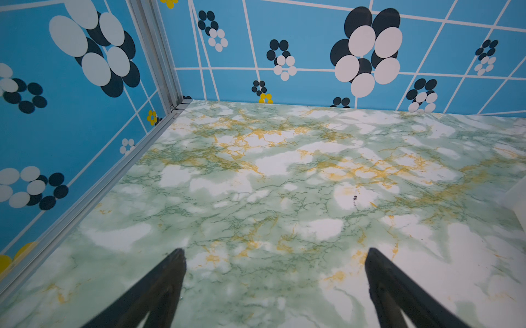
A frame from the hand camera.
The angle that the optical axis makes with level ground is 42 degrees.
